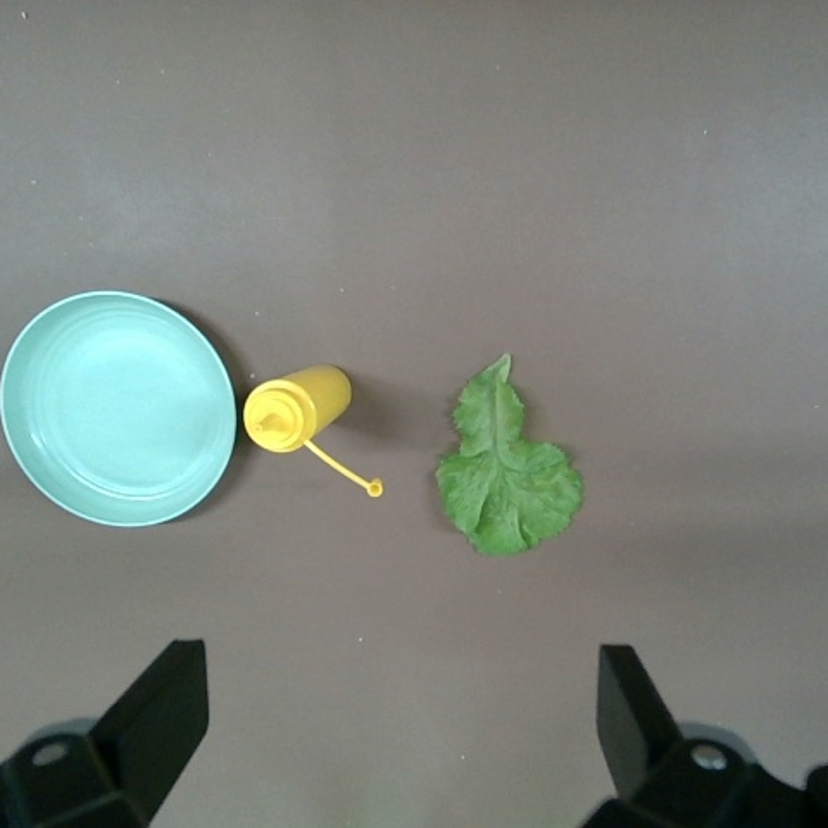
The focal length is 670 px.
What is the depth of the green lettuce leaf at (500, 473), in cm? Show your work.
Real size ≈ 13.9 cm
Edge pixels: (458, 402), (540, 540)
Apparent size = √((540 - 458)² + (540 - 402)²) = 161 px
Depth = focal length · real size / apparent size = 670 · 13.9 / 161 = 57.8 cm
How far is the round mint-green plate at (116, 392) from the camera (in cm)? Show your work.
Real size ≈ 19.7 cm
Edge pixels: (118, 292), (118, 525)
Apparent size = 525 - 292 = 233 px
Depth = focal length · real size / apparent size = 670 · 19.7 / 233 = 56.6 cm
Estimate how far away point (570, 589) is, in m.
0.590
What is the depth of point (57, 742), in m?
0.114
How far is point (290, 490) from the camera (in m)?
0.582
